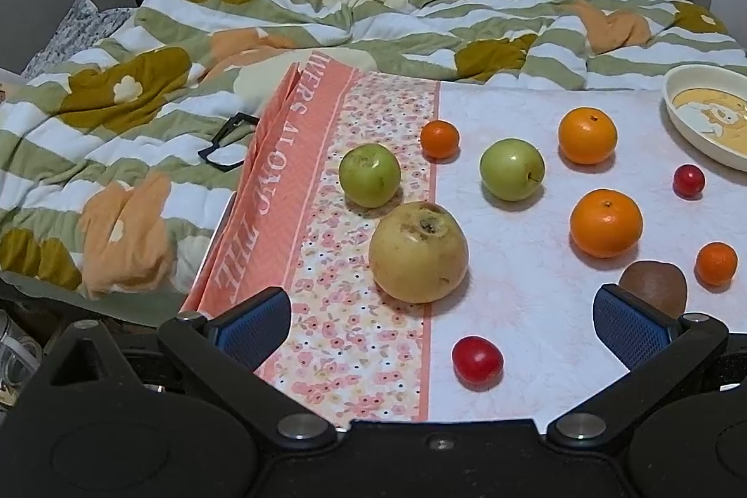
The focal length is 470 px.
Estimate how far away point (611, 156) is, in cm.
45.8
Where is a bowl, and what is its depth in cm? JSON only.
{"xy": [735, 123], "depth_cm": 49.8}
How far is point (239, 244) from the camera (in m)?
0.350
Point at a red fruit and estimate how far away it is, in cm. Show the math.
Location: (478, 362)
Endpoints: (452, 361), (502, 361)
Size in the image = 502 - 452 = 50 px
True size ≈ 3.2 cm
Distance = focal length * true size / size in the image = 470 * 3.2 / 50 = 30.1 cm
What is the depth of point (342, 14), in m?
1.063
